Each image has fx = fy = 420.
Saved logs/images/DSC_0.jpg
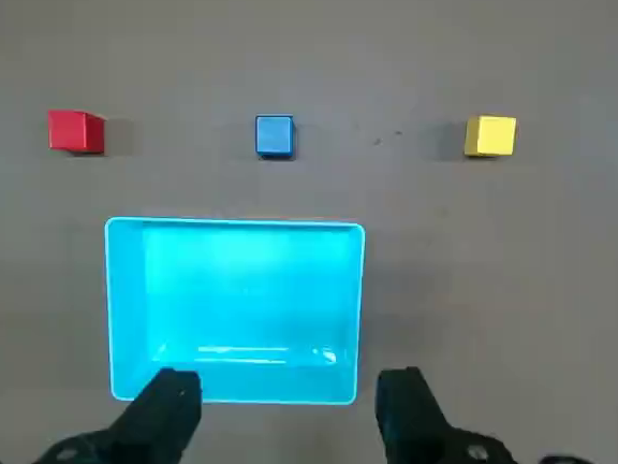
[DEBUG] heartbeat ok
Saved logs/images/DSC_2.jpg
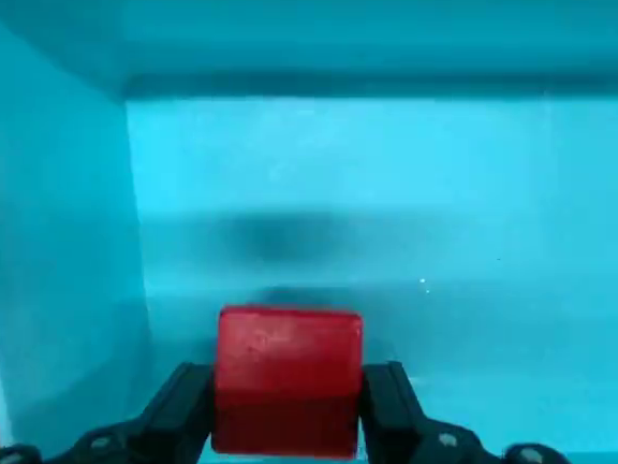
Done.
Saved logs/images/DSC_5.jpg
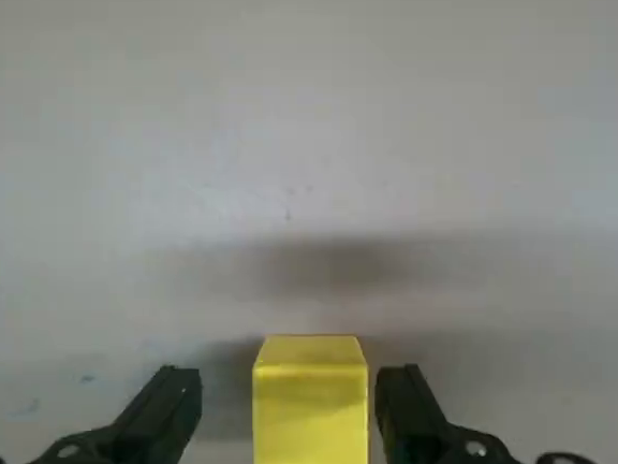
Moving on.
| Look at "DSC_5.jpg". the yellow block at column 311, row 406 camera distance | 17.3 cm |
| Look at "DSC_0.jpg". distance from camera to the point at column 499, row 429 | 65.3 cm |
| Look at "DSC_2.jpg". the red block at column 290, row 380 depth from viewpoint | 12.3 cm |
